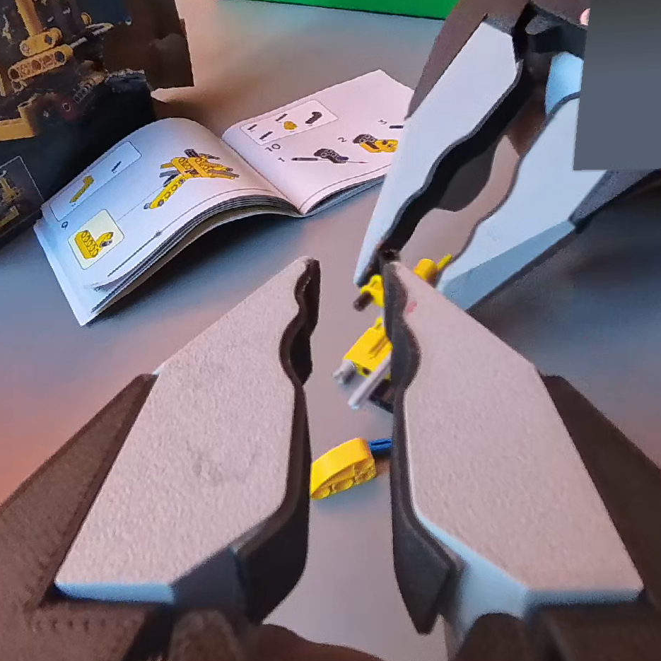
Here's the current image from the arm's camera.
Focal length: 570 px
Question: From the camera's point of view, is the spot at (487, 471) more than 14 centimeters away? Yes or no?
Answer: No

Question: From the camera's point of view, is the spot at (143, 398) more than 20 centimeters away? Yes or no?
Answer: No

Question: From the camera's point of view, is the spot at (22, 557) more than 4 centimeters away? Yes or no?
Answer: Yes

